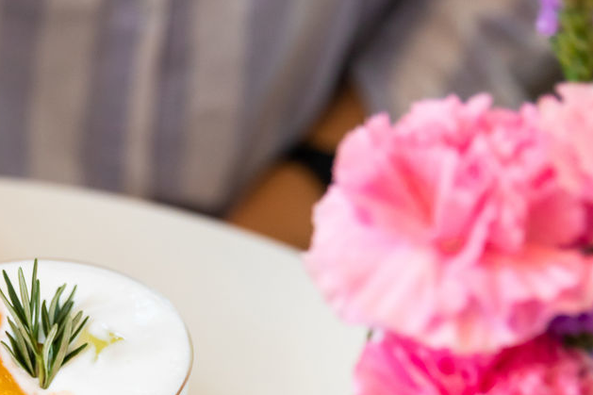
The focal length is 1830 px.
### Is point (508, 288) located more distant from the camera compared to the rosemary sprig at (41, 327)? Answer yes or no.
no

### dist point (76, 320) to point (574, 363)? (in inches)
7.5 inches

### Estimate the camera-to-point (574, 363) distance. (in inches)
16.9 inches

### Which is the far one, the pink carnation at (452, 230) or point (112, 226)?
point (112, 226)

